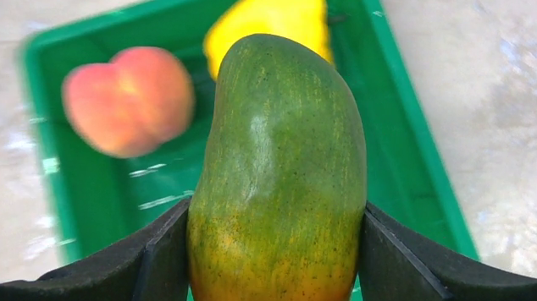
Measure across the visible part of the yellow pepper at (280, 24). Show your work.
Physical size ~ 8.3 cm
Opposite edges: (207, 34), (326, 18)
Size in the image = sqrt((326 - 207)**2 + (34 - 18)**2) = 120 px
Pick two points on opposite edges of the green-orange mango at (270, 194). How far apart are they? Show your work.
Physical size ~ 5.5 cm
Opposite edges: (198, 184), (365, 207)
Size in the image = sqrt((365 - 198)**2 + (207 - 184)**2) = 169 px
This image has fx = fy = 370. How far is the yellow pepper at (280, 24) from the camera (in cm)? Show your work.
Depth = focal length * physical size / size in the image = 370 * 8.3 / 120 = 25.6 cm
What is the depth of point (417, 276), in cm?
8.1
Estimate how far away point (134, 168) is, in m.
0.294
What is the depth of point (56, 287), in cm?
6.0
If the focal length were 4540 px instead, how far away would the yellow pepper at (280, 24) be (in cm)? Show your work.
Depth = focal length * physical size / size in the image = 4540 * 8.3 / 120 = 314.0 cm
